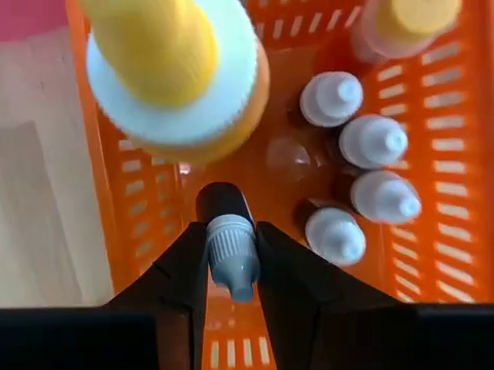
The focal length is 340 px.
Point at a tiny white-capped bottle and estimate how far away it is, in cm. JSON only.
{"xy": [332, 94], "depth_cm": 10.0}
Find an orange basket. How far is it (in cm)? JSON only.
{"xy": [442, 258], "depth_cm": 11.1}
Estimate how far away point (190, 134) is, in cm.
5.2
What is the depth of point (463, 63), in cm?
9.2
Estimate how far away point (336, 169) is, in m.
0.141
